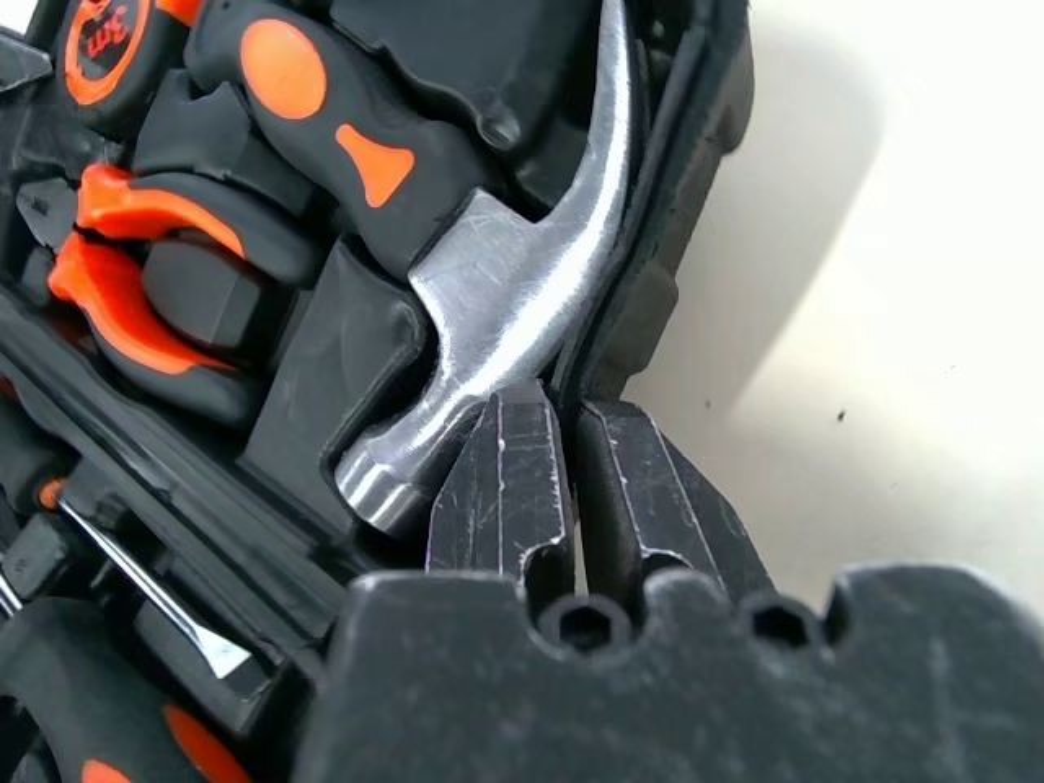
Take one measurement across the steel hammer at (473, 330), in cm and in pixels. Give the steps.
True span ≈ 8.5 cm
Edges: (349, 504), (634, 107)
Apparent span = √((634 − 349)² + (504 − 107)²) = 489 px
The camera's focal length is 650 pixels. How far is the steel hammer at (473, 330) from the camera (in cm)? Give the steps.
Distance from the camera = focal length × true span / apparent span = 650 × 8.5 / 489 = 11.3 cm
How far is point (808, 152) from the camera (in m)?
0.130
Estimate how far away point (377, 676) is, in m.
0.044
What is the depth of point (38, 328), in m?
0.168
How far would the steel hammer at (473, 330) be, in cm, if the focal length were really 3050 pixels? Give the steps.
Distance from the camera = focal length × true span / apparent span = 3050 × 8.5 / 489 = 53.0 cm
